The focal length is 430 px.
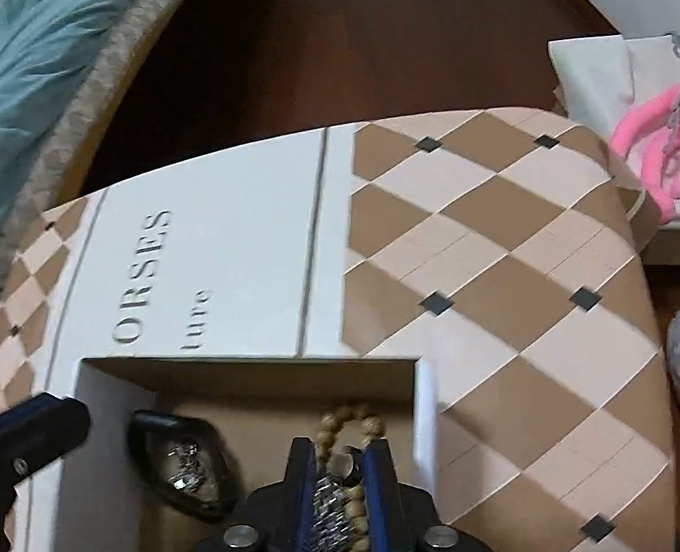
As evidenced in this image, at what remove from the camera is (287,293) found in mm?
263

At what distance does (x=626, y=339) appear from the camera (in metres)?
0.193

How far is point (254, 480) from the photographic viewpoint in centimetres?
21.2

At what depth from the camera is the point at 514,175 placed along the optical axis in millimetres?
261

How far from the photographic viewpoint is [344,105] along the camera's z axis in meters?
1.042

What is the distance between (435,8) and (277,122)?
2.206 feet

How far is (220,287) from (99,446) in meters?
0.129

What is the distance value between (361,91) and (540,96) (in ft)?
1.460

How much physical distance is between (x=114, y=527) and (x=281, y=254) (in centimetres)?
19.9

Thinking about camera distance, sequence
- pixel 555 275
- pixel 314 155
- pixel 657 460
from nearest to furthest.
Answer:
pixel 657 460 < pixel 555 275 < pixel 314 155

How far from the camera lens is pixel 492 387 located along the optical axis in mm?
204

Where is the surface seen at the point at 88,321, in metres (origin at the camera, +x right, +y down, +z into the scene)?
(-0.202, 0.030, 0.306)

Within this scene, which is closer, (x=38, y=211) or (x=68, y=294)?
(x=68, y=294)

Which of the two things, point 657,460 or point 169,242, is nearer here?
point 657,460

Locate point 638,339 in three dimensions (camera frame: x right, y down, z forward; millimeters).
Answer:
(160, 28, 191)

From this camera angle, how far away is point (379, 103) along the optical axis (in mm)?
1013

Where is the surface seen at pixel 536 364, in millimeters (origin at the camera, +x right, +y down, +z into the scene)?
(101, 43, 203)

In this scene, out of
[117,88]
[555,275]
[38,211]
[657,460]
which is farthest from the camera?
[117,88]

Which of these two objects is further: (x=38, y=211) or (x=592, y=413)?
(x=38, y=211)

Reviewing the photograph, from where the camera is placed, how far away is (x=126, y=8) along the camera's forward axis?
0.707 m

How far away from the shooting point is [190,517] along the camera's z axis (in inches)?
8.17

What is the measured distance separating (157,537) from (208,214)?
0.229 meters

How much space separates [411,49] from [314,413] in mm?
1153
